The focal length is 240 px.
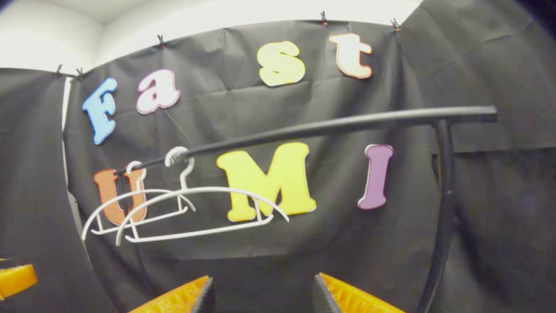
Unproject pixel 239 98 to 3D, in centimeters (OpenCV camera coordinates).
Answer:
(-14.5, -25.9, 85.9)

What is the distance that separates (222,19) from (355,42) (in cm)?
64.3

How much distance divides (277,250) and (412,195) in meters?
0.624

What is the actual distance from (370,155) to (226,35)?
0.838 m

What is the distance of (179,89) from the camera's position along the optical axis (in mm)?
854

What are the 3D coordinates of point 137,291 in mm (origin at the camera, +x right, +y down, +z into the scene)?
(-635, 662, 709)

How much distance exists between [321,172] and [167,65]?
84.2 centimetres

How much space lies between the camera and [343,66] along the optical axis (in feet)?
2.887

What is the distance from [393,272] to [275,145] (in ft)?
2.666

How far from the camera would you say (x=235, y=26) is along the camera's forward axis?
881 mm

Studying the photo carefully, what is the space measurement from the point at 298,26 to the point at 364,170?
30.59 inches

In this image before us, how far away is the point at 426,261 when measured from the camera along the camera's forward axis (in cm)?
80.3

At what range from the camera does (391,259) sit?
0.814 metres

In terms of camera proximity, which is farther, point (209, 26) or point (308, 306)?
point (209, 26)

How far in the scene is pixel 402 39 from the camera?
0.964 metres

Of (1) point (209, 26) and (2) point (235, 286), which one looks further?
(1) point (209, 26)

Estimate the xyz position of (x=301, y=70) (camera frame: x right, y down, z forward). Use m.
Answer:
(0.100, -0.401, 0.876)

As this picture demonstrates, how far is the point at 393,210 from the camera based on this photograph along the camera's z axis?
2.737 ft

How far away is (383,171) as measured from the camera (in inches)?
33.11

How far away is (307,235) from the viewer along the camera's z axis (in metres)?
0.815
